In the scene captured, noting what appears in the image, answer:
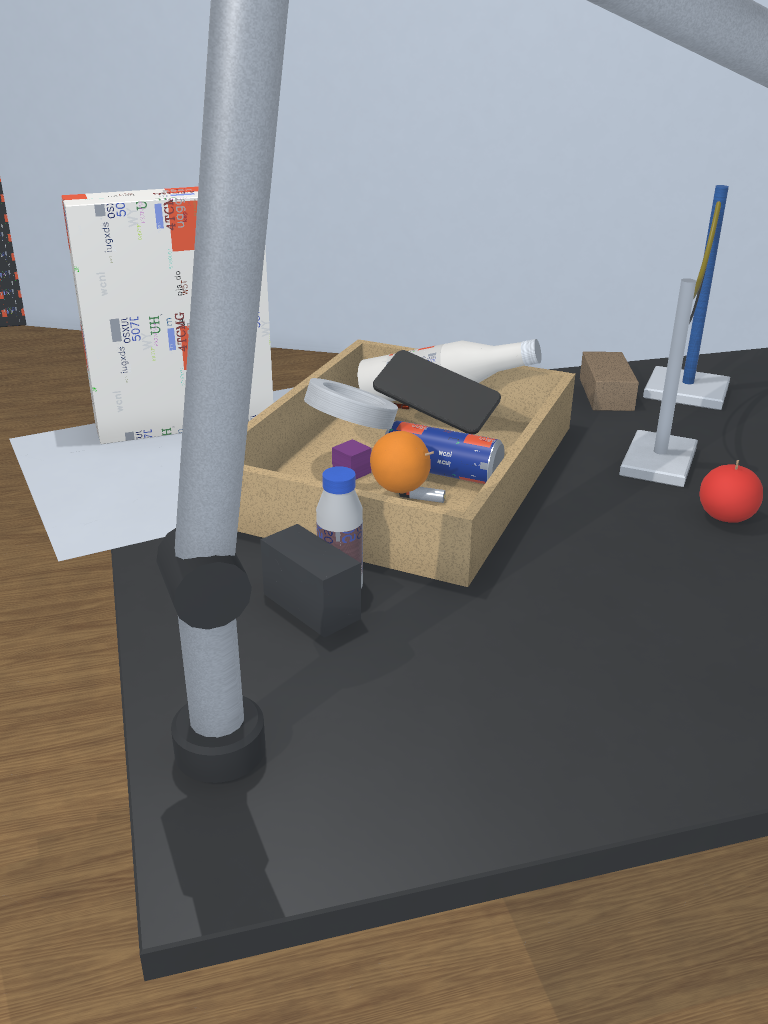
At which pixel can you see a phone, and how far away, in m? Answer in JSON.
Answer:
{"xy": [437, 392], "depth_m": 1.165}

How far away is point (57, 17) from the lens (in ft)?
10.923

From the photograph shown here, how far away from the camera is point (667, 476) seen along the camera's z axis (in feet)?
3.730

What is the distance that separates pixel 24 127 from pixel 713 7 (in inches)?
136.44

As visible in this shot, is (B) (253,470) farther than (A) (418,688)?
Yes

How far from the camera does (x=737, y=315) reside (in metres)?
3.317

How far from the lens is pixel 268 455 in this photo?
1140mm

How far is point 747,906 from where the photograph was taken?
5.170ft

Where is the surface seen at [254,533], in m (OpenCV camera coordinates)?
(-0.136, 0.023, 1.035)

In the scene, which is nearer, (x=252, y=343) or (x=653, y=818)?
(x=252, y=343)

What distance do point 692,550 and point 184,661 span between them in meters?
0.564

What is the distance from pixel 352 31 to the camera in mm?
3149

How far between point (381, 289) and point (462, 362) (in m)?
2.414

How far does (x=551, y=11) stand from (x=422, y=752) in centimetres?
285.8

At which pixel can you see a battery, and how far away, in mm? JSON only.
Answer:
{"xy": [426, 494], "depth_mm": 1090}

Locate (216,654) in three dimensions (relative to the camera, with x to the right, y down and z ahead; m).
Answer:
(-0.117, 0.099, 0.686)

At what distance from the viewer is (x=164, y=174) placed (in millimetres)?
3514

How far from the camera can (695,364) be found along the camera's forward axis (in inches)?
53.34

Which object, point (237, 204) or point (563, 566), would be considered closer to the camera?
point (237, 204)
